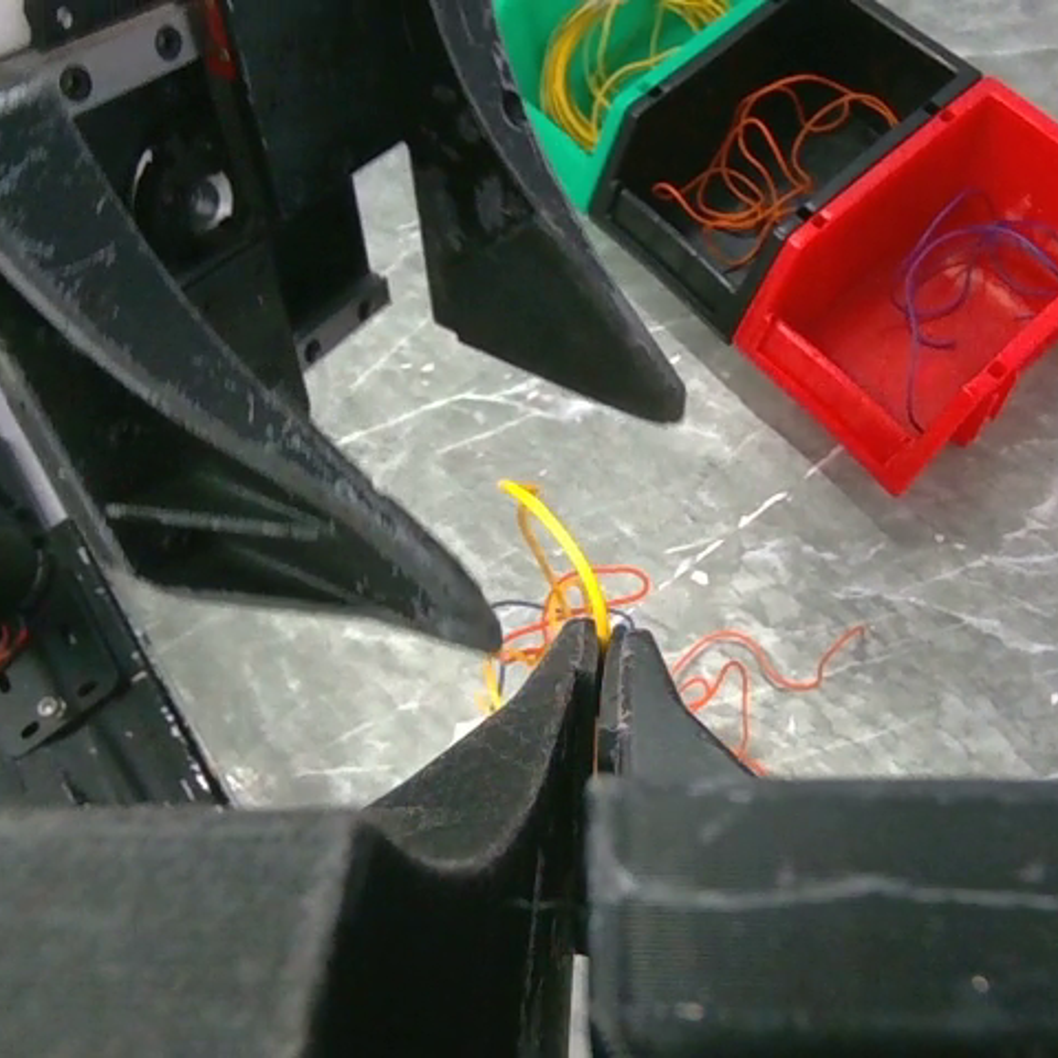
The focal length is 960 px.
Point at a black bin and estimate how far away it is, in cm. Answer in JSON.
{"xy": [882, 71], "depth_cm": 52.8}
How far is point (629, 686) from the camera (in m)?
0.11
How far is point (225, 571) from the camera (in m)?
0.19
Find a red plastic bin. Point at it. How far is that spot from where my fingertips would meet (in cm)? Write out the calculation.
Where the fingertips would meet: pixel (612, 645), depth ≈ 14.9 cm
Red plastic bin: pixel (836, 281), depth ≈ 50.8 cm
Ahead = object depth - fingertip depth = 50.8 - 14.9 = 35.9 cm
Right of the fingertips ≈ 10.5 cm
Down from the fingertips ≈ -14.8 cm
Distance = sqrt(ahead^2 + right^2 + down^2) = sqrt(35.9^2 + 10.5^2 + (-14.8)^2) = 40.2 cm
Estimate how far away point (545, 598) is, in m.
0.50
